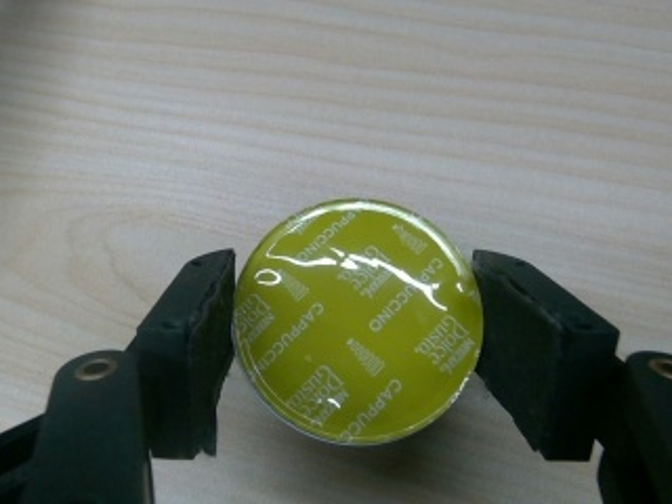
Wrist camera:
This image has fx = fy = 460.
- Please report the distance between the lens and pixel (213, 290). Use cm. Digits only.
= 7.7
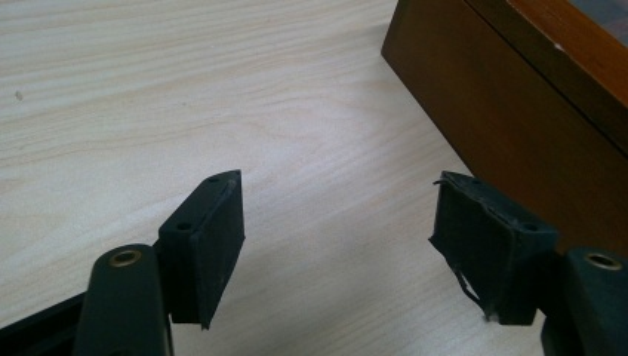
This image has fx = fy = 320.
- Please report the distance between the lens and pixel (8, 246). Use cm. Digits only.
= 11.0
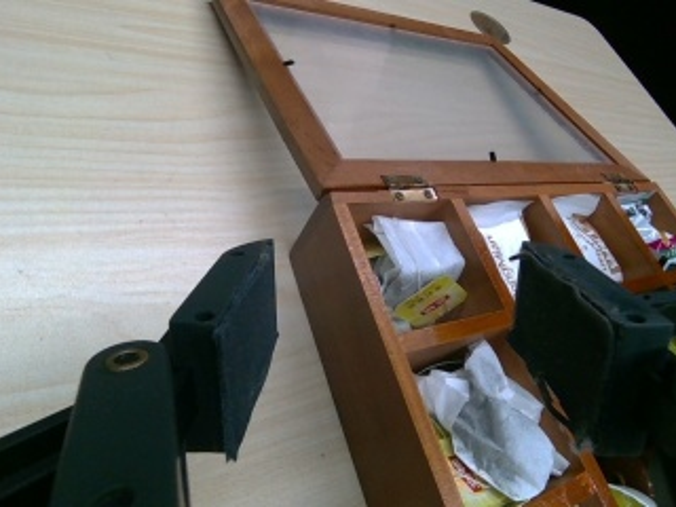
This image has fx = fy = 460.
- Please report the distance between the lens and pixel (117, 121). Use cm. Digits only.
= 22.2
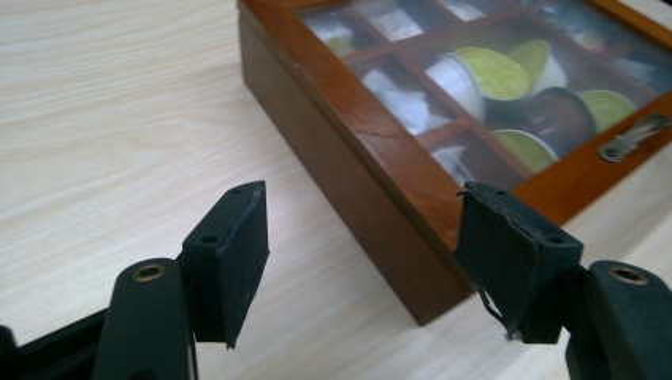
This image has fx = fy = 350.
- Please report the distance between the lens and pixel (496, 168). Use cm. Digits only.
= 15.8
